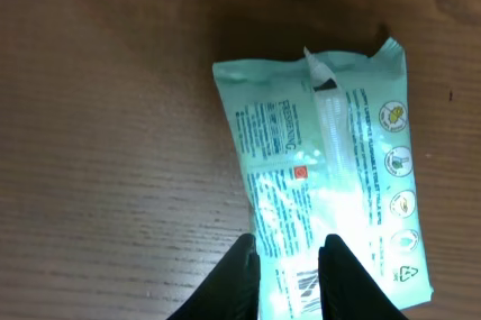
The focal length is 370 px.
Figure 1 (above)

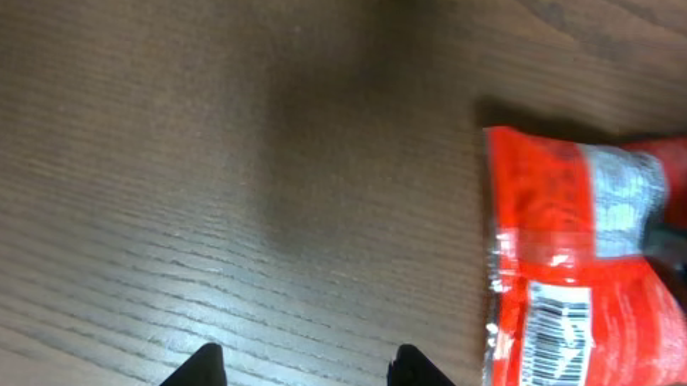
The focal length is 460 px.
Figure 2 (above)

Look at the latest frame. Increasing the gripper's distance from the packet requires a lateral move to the left.
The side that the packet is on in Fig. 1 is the right.
